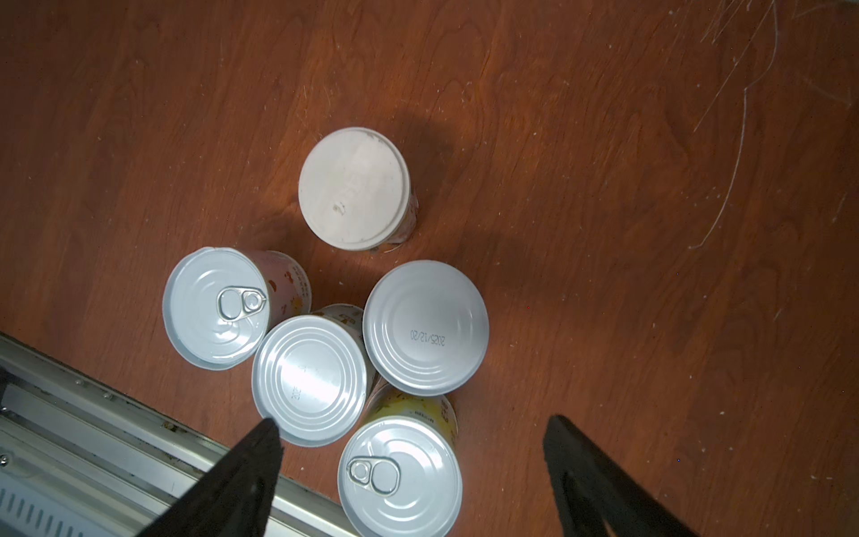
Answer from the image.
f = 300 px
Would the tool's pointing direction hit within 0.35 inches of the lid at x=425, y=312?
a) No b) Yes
a

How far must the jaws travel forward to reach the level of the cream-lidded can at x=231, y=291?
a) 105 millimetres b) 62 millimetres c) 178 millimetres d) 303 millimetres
a

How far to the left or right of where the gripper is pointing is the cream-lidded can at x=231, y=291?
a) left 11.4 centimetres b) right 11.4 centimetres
a

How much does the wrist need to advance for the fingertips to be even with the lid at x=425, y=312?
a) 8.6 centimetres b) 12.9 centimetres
a

